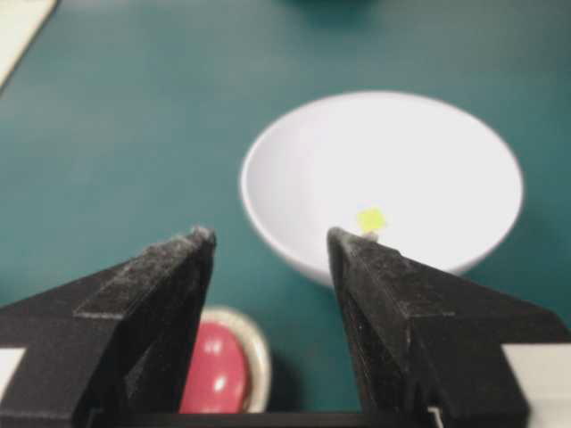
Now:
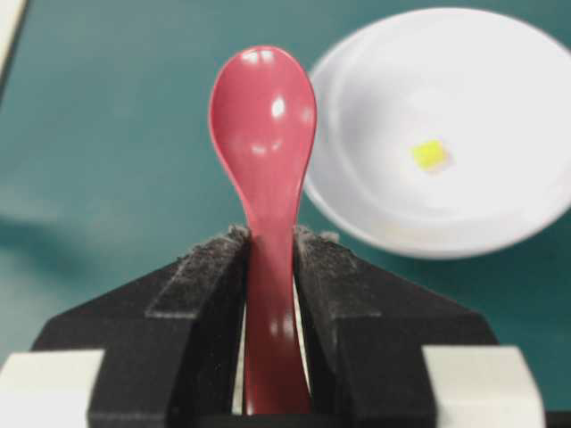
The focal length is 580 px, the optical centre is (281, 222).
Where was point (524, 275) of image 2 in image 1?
hidden
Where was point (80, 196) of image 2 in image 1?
[27, 249]
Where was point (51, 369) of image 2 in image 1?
on the gripper
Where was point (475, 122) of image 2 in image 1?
[413, 193]
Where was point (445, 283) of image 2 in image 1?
hidden
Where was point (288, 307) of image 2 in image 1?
moved
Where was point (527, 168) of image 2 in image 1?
[461, 227]
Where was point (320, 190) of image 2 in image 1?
[265, 224]
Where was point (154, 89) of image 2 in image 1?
[116, 163]
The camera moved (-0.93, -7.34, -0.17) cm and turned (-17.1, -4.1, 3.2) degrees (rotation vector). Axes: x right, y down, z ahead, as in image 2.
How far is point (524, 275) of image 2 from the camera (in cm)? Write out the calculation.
In image 1: hidden, so can't triangulate
Estimated depth ≈ 32.7 cm
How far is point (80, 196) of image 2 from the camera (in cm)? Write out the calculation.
In image 1: (27, 249)
Lens distortion: small
With the camera's turn undone = (27, 249) rotated by (17.1, 4.1, -3.2) degrees = (66, 88)
Parallax in y = 88 - 196 = -108 px
Pixels from centre = 88 - 222 = -134 px
Depth = (focal length * move down - pixels from centre * move ahead) / parallax = (580 * (-7.34) - (-134) * (-0.17)) / (-108) = (-4257.2 - 22.78) / (-108) = -4279.98 / (-108) = 39.6 cm
